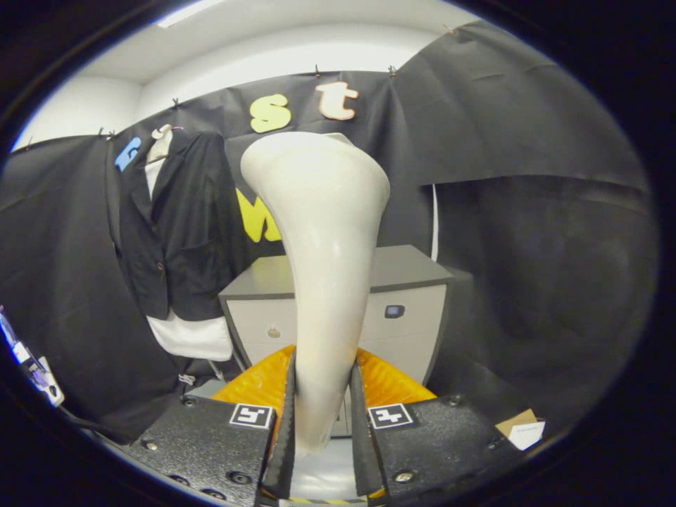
Straight-line distance, the spot at pixel x=495, y=261 to the white shirt @ x=193, y=339?
a. 16.2 inches
b. 66.3 inches
c. 41.4 inches
d. 25.9 inches
-> c
Depth of the white shirt @ x=193, y=339 from the viewer?
a. 21.5 inches
b. 10.3 inches
-> a
closer one? the grey cabinet @ x=412, y=296 / the spot at pixel x=222, y=262
a. the spot at pixel x=222, y=262
b. the grey cabinet @ x=412, y=296
-> b
In the actual world, the spot at pixel x=222, y=262 is how far from the grey cabinet @ x=412, y=296?
a. 27.7 inches
b. 39.5 inches
c. 19.4 inches
d. 56.4 inches
-> c
Let me check the distance from the spot at pixel x=411, y=205 to the spot at pixel x=218, y=150.
a. 32.8 inches
b. 18.8 inches
c. 99.7 inches
d. 57.2 inches
-> a
Which is farther away in this picture, the spot at pixel x=382, y=316 or the spot at pixel x=389, y=103?
a. the spot at pixel x=389, y=103
b. the spot at pixel x=382, y=316
-> a
